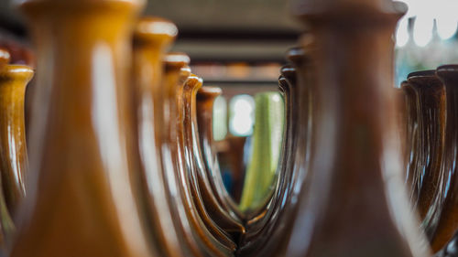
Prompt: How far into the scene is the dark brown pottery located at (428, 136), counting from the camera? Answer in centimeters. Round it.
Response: It's about 79cm away.

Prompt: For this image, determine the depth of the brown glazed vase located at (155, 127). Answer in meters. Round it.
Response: Roughly 0.62m from the viewpoint.

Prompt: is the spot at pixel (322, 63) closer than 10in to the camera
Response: No.

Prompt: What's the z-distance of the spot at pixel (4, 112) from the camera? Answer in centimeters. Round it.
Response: 73cm.

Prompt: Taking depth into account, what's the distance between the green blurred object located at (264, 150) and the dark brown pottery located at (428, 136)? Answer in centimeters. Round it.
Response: About 41cm, straight-line.

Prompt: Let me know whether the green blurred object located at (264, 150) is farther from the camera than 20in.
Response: Yes.

